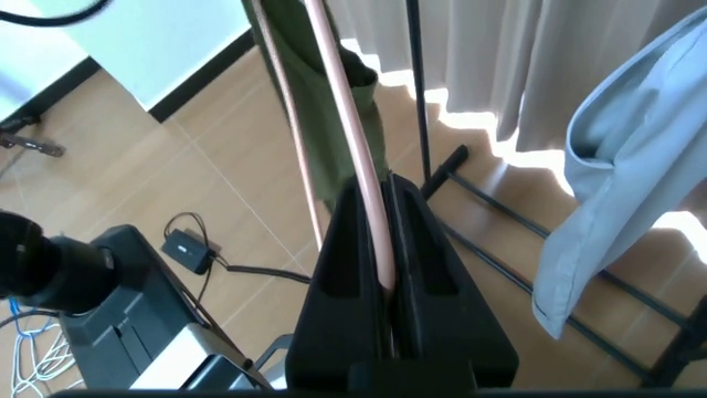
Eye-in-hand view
What margin of depth does the surface at column 394, row 148 have over the surface at column 556, row 268?
Options: 43.2 centimeters | 73.0 centimeters
73.0 centimeters
please estimate depth for the surface at column 618, row 144
Options: 58.7 centimeters | 27.8 centimeters | 40.4 centimeters
27.8 centimeters
Let me know the depth of the surface at column 91, row 131.
Options: 91.9 centimeters | 193.1 centimeters
193.1 centimeters
Where along the depth axis is the surface at column 462, row 333, counting from the camera?
Options: 13.1 centimeters | 7.4 centimeters
7.4 centimeters
